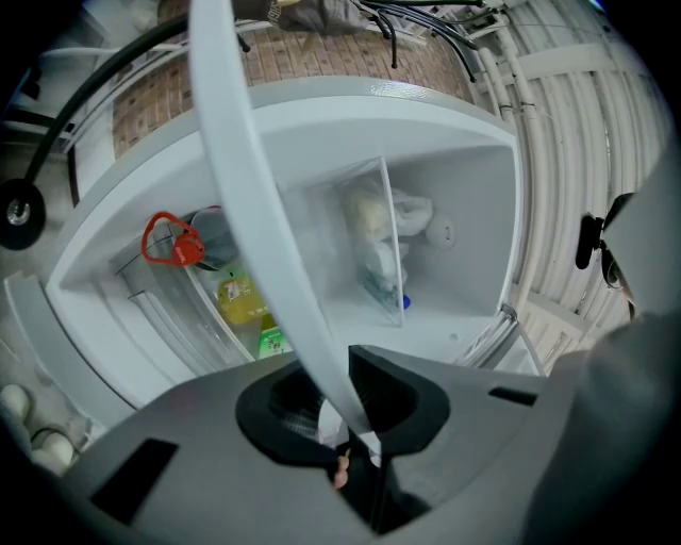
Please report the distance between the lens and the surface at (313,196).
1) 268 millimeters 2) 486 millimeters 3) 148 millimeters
2
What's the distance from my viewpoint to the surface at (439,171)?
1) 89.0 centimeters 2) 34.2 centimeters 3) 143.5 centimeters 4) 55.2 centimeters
2
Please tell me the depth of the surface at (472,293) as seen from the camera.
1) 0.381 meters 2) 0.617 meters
1
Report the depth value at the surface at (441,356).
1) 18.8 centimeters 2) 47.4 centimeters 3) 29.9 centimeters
3
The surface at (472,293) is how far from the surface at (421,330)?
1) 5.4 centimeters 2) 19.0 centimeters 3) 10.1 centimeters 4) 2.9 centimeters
2
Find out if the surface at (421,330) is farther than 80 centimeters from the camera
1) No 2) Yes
1
